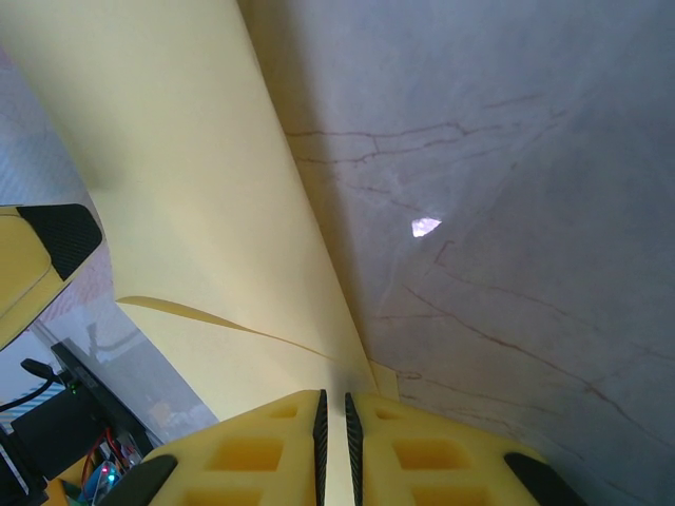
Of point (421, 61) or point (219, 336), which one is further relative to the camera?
point (219, 336)

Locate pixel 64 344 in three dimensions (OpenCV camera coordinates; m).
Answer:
(-0.277, 0.093, 0.426)

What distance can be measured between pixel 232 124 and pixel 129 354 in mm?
205

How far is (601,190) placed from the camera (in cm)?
4.2

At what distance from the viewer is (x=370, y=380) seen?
84mm

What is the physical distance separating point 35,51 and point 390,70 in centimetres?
12.7

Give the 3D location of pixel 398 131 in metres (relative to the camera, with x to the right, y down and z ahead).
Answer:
(0.009, -0.016, 0.055)

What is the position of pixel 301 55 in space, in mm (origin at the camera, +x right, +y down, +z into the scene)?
(-5, -29, 60)

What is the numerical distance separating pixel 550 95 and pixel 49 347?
0.59 metres

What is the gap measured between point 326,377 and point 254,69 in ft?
0.21

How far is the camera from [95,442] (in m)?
0.37

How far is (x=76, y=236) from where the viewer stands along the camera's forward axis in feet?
0.48

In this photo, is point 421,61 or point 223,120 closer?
point 421,61

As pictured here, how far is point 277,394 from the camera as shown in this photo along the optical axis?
11.7cm

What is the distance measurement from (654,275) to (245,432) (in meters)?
0.06

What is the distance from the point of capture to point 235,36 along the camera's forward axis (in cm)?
6.5

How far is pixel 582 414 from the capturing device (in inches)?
2.19

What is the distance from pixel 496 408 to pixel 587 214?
36 millimetres

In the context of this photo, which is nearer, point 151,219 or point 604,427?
point 604,427

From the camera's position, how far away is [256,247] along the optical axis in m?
0.09

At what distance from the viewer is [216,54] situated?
7.0 centimetres

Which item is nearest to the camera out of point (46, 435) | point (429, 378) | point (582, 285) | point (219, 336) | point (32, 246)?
point (582, 285)

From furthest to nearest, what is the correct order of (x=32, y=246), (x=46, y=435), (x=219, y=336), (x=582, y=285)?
(x=46, y=435), (x=219, y=336), (x=32, y=246), (x=582, y=285)
